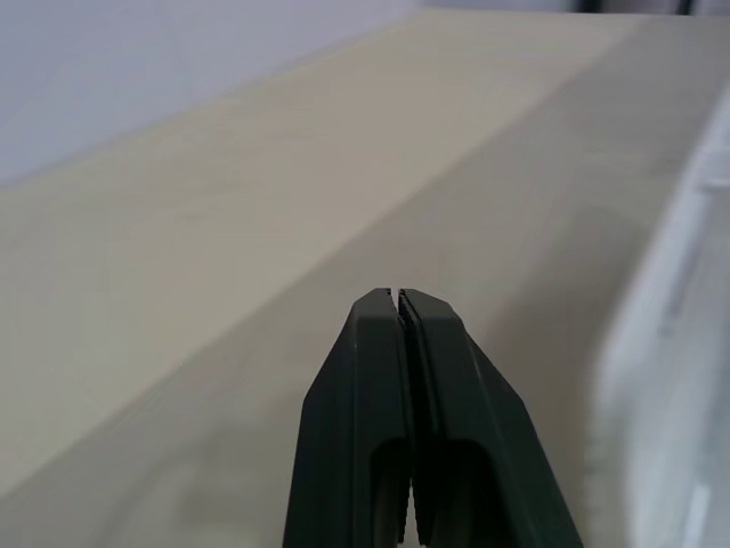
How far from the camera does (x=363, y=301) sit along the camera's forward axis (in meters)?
0.085

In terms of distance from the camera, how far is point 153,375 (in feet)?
0.771

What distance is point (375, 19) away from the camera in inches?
29.98

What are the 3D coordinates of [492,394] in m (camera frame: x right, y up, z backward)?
(0.019, -0.017, -0.065)

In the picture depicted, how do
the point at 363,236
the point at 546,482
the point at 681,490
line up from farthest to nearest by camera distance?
1. the point at 363,236
2. the point at 681,490
3. the point at 546,482

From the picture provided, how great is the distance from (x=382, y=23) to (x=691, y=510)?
2.702ft

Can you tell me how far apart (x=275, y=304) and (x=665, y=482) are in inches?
7.82

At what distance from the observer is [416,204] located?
1.051 ft

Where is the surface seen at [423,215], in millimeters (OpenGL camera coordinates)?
(40, 42, -309)

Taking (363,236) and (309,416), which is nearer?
(309,416)

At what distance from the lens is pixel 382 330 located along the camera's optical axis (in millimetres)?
75

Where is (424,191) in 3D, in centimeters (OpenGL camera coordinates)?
(4.4, 6.3, -33.2)

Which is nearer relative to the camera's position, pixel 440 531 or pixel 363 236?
pixel 440 531

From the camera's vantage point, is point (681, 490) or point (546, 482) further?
point (681, 490)

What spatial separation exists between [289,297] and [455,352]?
203mm

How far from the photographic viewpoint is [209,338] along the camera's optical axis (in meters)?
0.250

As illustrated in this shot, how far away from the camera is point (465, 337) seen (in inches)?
2.93

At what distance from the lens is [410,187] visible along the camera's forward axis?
340 millimetres

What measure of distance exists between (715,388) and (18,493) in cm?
29.1

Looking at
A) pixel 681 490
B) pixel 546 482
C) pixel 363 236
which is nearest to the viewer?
pixel 546 482

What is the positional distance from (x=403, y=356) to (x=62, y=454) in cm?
20.8

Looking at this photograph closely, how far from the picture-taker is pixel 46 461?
202mm
